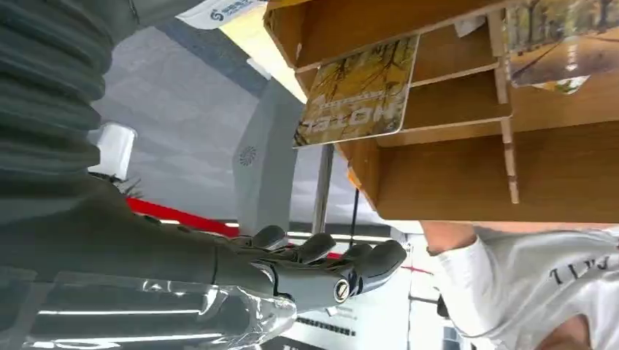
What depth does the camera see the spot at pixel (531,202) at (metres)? About 0.187 m
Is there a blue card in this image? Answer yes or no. No
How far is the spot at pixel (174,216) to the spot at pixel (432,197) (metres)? About 0.956 m
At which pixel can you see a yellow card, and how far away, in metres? (359,95), 0.136 m
